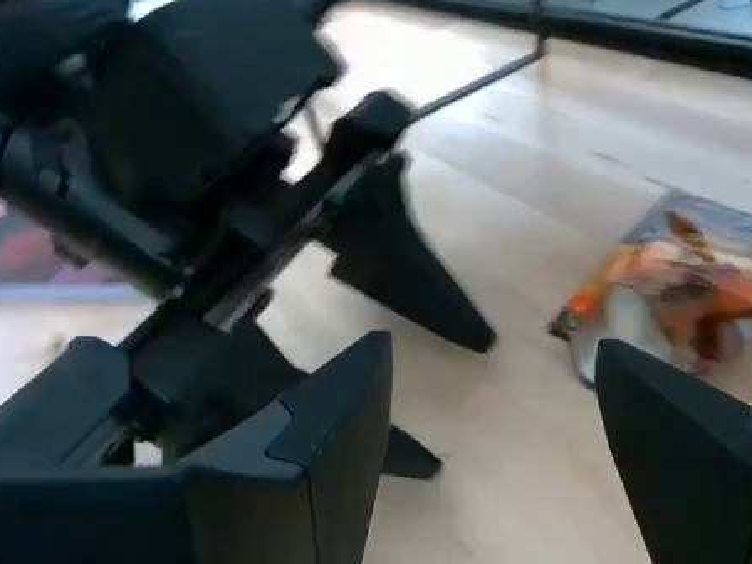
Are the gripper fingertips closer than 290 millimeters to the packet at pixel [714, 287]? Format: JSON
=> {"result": true}
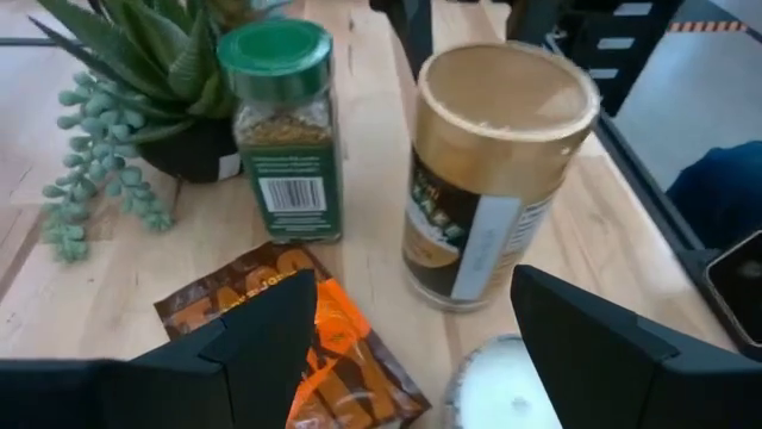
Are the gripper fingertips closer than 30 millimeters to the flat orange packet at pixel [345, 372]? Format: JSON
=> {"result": false}
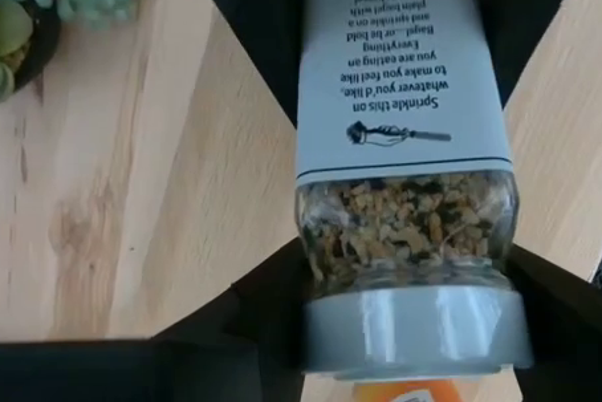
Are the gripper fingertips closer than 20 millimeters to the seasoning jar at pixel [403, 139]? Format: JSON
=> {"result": false}
